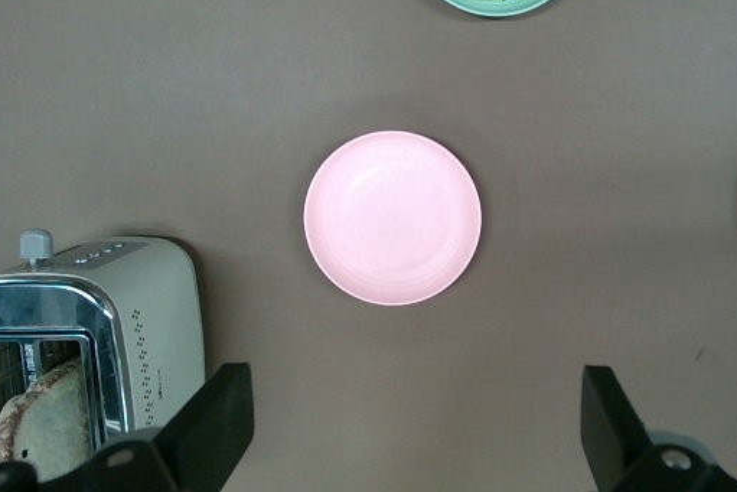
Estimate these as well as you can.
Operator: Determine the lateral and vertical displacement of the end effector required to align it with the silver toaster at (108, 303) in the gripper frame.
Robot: 0.291 m left and 0.068 m down
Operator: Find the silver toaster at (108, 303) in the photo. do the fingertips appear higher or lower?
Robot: Lower
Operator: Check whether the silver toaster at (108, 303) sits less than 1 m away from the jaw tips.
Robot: Yes
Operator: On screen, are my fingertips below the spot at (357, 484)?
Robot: No
